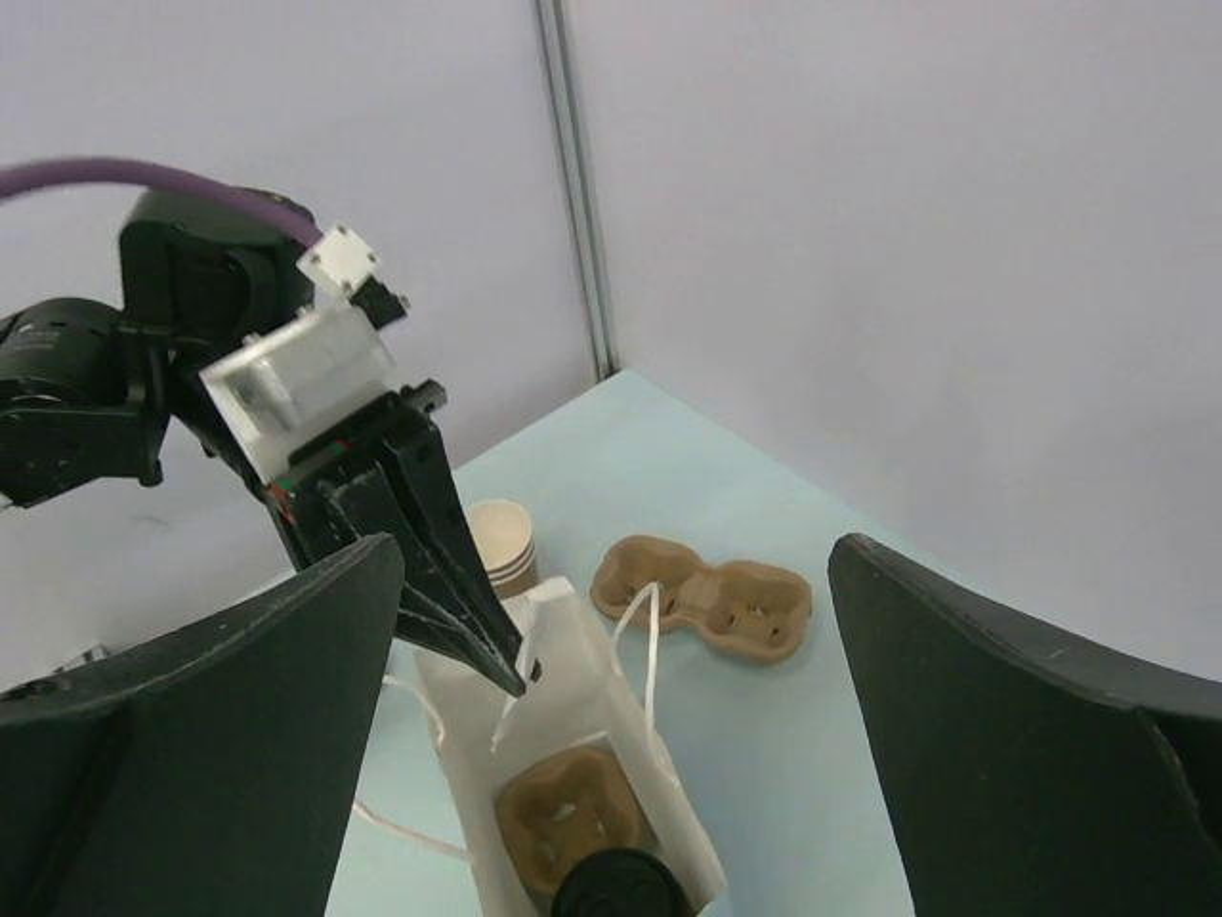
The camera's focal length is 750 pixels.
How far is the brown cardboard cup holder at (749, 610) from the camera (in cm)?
74.6
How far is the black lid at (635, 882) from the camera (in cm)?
49.3
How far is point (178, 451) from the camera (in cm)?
79.2
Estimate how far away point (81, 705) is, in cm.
6.8
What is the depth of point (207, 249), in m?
0.277
